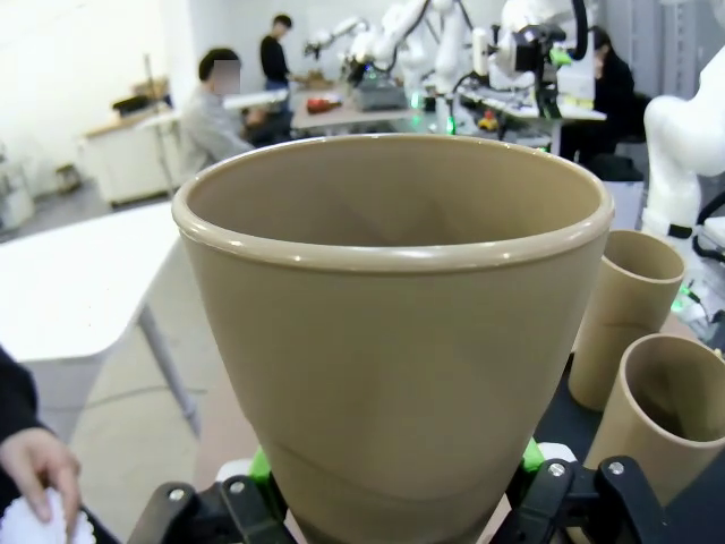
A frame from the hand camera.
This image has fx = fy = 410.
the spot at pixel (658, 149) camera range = 22.8 inches
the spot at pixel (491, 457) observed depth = 2.9 inches
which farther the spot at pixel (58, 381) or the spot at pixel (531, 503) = The spot at pixel (58, 381)
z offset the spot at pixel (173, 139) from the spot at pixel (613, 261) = 99.6 inches
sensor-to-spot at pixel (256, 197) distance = 4.0 inches
